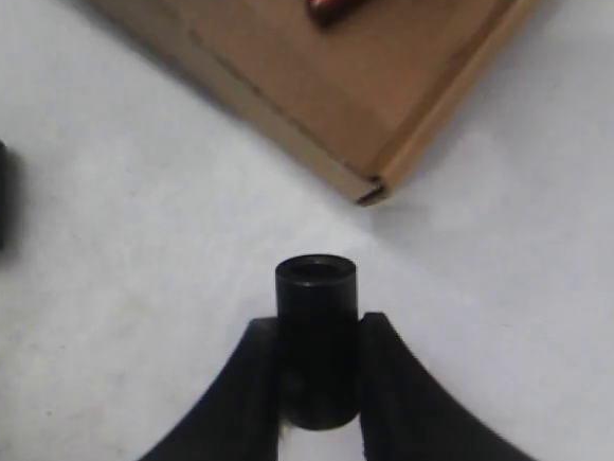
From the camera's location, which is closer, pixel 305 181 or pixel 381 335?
pixel 381 335

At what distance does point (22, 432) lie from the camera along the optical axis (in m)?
0.212

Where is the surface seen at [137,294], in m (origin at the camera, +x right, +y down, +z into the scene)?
(-0.068, 0.025, 0.212)

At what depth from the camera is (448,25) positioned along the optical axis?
0.216 metres

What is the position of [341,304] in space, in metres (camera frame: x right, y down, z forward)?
(0.007, 0.015, 0.105)

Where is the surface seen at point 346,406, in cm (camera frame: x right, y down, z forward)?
(0.8, 3.6, 11.0)

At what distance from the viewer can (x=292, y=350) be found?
0.107 m

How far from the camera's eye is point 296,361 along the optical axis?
107 millimetres

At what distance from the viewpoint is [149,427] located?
0.211 metres

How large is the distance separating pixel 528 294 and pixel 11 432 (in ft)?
0.692

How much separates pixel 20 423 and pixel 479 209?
7.88 inches

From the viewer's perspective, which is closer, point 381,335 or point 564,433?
point 381,335

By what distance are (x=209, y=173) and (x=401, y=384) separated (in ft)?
0.474

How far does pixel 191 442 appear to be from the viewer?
0.076 m

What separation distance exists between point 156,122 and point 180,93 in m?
0.016

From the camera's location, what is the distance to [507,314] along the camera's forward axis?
0.209 m

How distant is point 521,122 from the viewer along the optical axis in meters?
0.211

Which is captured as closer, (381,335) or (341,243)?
(381,335)

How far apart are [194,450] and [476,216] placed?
164 millimetres

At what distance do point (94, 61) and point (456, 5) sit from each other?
15.3 centimetres

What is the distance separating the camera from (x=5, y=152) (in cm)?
21.3
